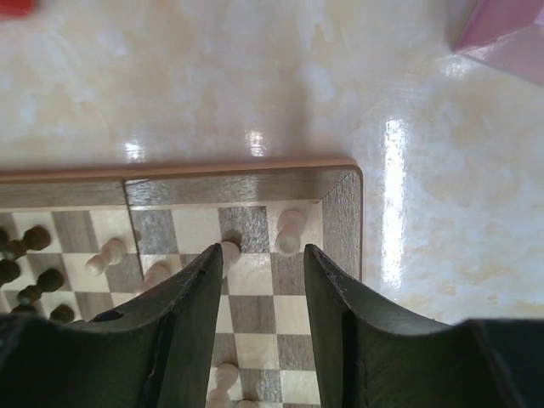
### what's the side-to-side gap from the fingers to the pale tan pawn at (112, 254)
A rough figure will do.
Left: 10 cm

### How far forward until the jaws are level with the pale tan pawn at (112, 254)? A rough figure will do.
3 cm

